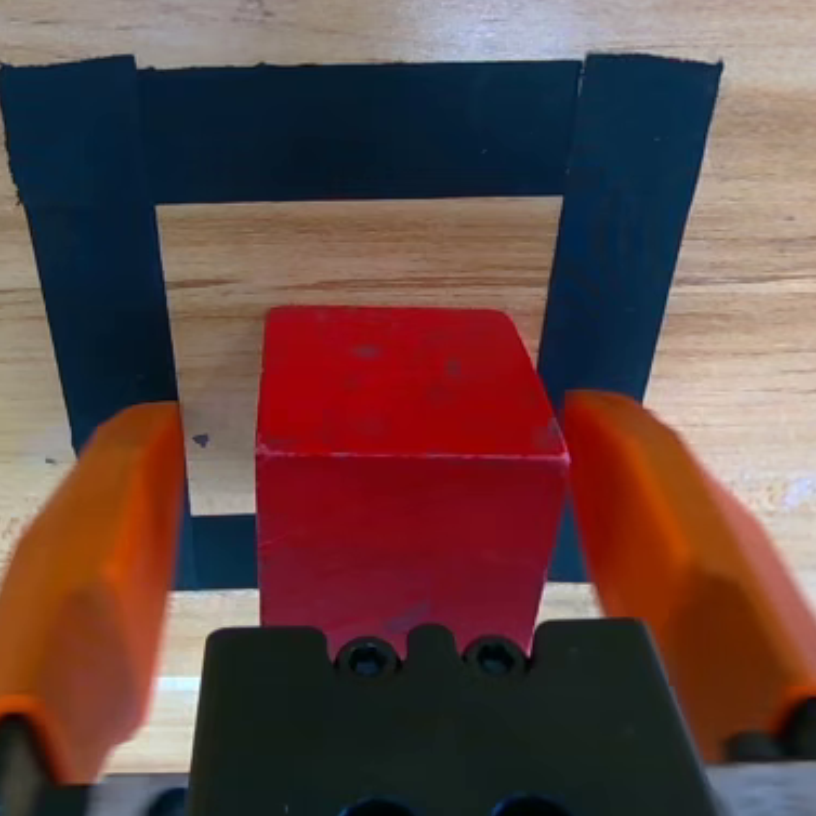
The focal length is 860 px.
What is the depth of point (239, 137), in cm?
12.4
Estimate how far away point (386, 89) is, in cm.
12.1
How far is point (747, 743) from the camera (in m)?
0.081
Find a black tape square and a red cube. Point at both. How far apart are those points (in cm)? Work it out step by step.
Black tape square: at (356, 135), depth ≈ 12.4 cm
Red cube: at (410, 483), depth ≈ 10.5 cm
Gap in the image plane ≈ 4.9 cm
Depth gap = 12.4 - 10.5 = 1.9 cm
Straight-line distance = sqrt(gap in the image plane^2 + depth gap^2) = sqrt(4.9^2 + 1.9^2) = 5.3 cm
